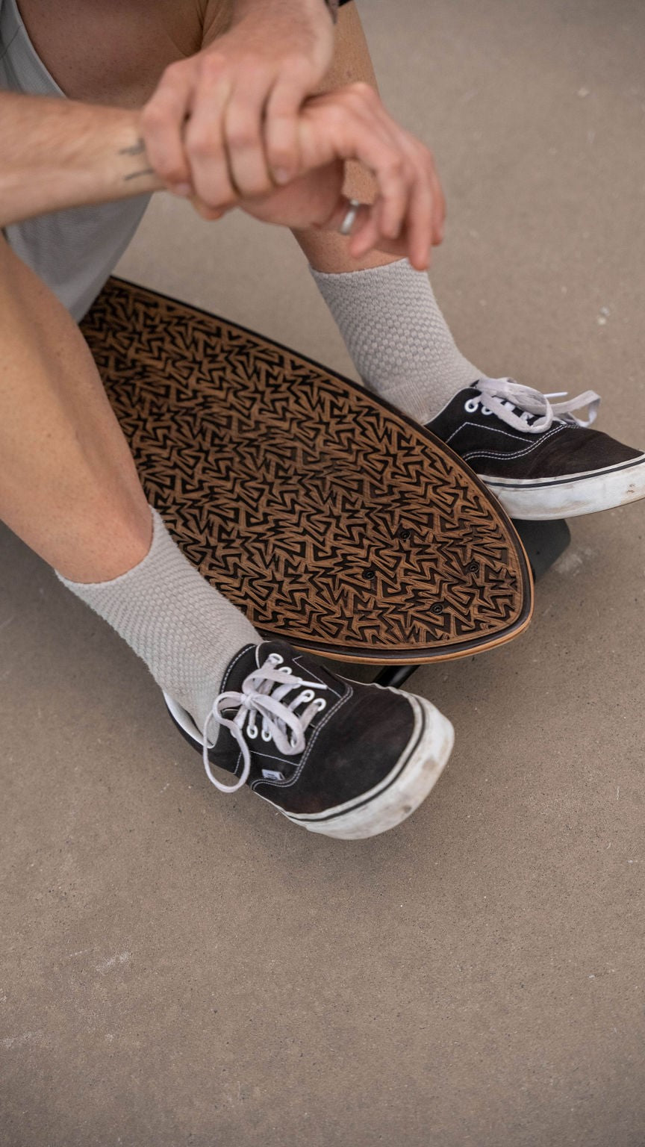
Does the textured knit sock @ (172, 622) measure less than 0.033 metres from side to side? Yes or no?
No
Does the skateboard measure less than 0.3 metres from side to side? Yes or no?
Yes
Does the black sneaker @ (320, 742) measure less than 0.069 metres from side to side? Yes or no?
No
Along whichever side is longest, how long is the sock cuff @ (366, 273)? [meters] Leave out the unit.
0.10
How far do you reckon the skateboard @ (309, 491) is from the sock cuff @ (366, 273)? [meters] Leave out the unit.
0.19
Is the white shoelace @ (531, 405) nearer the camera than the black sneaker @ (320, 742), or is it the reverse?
black sneaker
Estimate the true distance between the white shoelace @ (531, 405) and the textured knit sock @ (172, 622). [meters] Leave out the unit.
0.37
